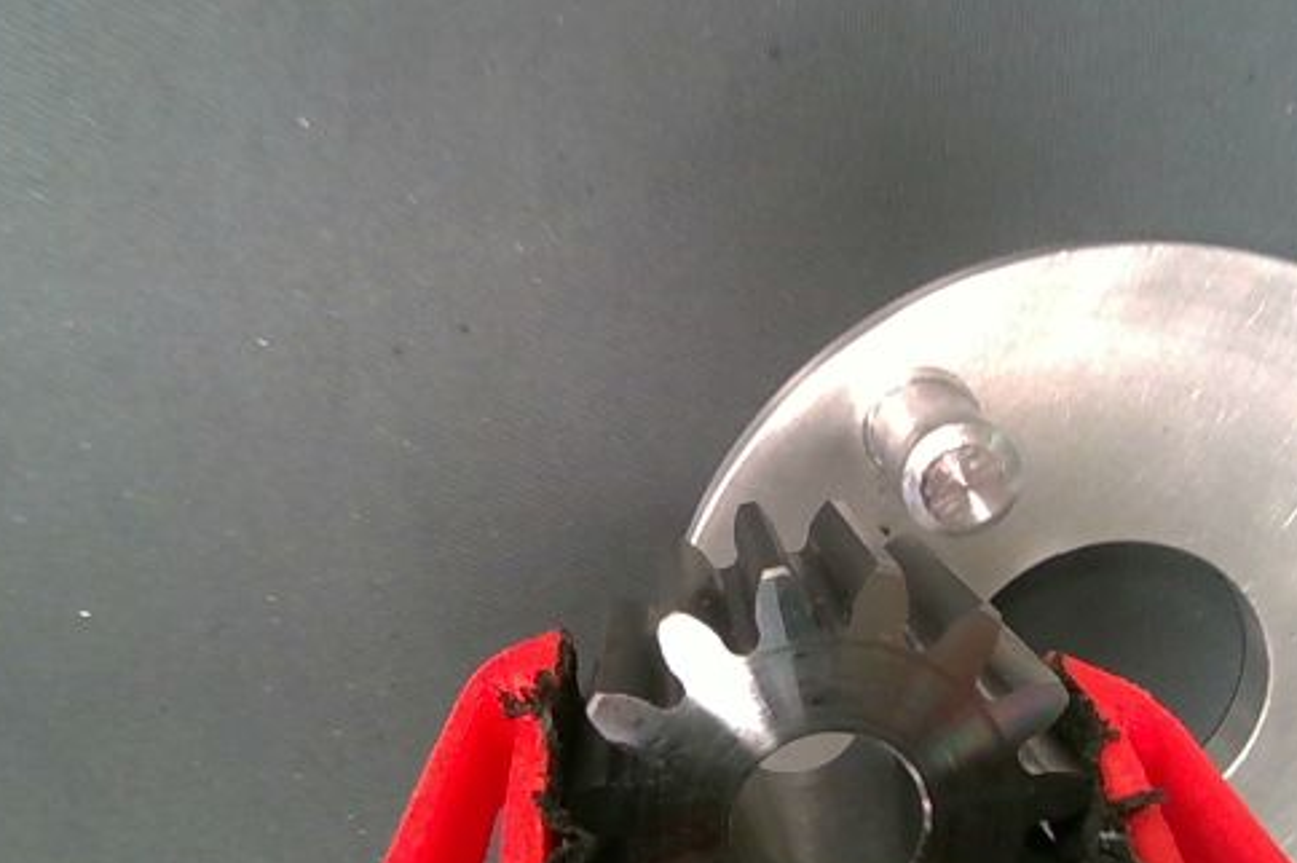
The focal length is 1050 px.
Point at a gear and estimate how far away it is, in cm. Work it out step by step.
Position in the image: (807, 805)
Edges: (592, 745), (1063, 821)
Span in the image = sqrt((1063 - 592)^2 + (821 - 745)^2) = 477 px
Actual span: about 3.8 cm
Distance = focal length * actual span / span in the image = 1050 * 3.8 / 477 = 8.4 cm
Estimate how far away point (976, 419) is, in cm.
14.0
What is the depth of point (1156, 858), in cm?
7.2
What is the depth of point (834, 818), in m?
0.084
